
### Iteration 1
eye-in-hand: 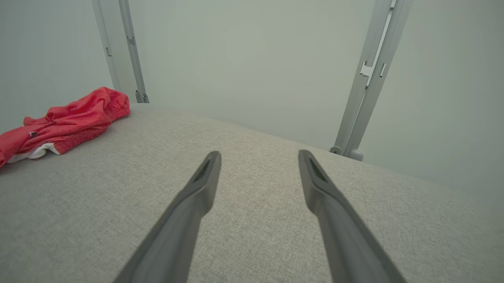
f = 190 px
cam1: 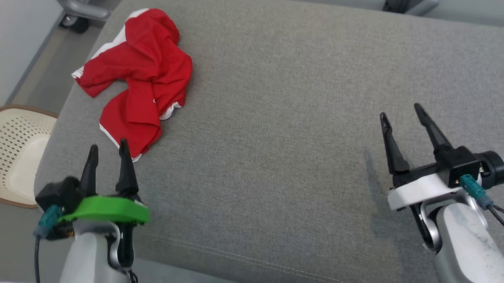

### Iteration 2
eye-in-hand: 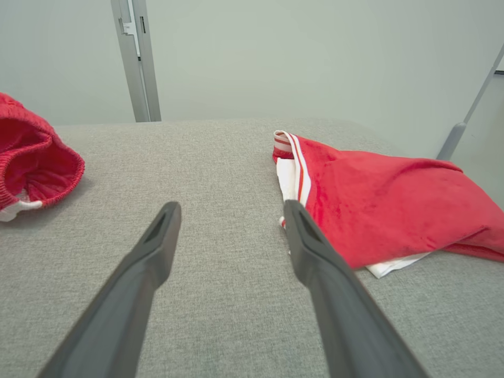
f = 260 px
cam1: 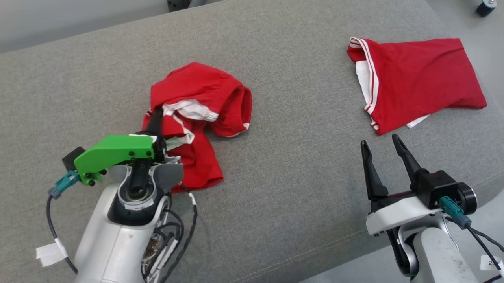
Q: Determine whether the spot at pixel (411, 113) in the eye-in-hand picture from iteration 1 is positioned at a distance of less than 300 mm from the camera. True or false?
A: false
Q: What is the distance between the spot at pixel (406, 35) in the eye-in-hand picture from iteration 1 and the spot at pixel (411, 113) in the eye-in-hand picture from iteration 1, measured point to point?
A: Close to 185 mm.
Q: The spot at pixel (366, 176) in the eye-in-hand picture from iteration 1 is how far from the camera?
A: It's about 268 mm away.
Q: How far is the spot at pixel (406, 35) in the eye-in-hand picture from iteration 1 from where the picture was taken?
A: I'd say 404 mm.
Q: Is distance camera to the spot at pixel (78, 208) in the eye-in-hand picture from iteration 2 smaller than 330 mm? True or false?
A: true
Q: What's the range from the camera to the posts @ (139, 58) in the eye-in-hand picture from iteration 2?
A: Depth: 595 mm.
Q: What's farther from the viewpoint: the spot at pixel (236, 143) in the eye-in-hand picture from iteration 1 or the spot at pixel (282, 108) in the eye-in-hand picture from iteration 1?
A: The spot at pixel (282, 108) in the eye-in-hand picture from iteration 1 is deeper.
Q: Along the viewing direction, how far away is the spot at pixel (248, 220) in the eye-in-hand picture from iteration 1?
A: It's 213 mm away.
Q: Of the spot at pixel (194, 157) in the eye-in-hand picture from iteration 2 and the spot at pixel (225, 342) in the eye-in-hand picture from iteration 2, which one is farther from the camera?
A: The spot at pixel (194, 157) in the eye-in-hand picture from iteration 2 is deeper.
